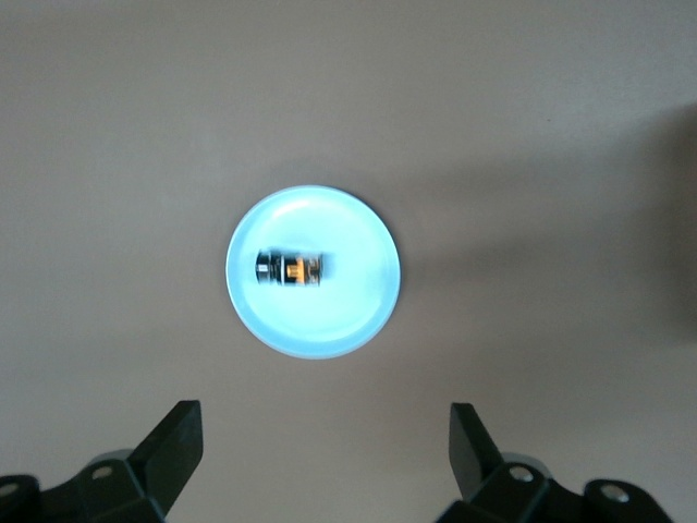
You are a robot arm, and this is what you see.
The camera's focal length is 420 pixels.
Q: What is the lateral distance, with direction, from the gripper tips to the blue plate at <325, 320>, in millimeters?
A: Left 20 mm
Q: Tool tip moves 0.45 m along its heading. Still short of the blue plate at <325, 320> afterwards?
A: No
